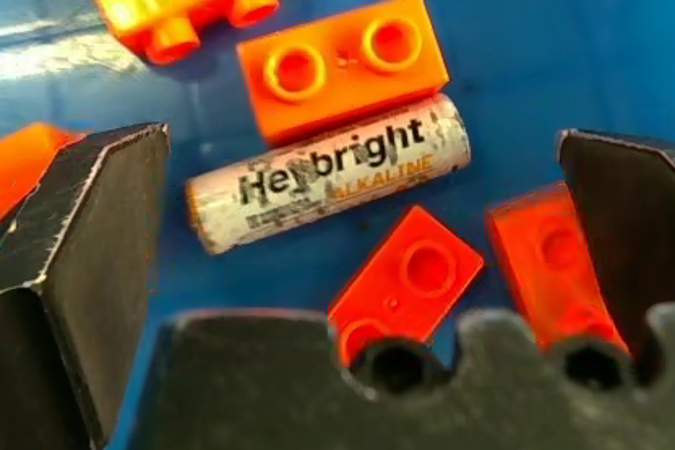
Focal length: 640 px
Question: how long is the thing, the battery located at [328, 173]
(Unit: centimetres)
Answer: 4.9

